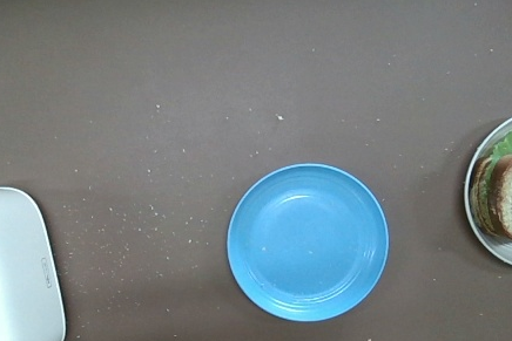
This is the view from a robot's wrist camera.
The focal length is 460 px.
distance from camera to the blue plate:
57.8 centimetres
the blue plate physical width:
19.7 centimetres
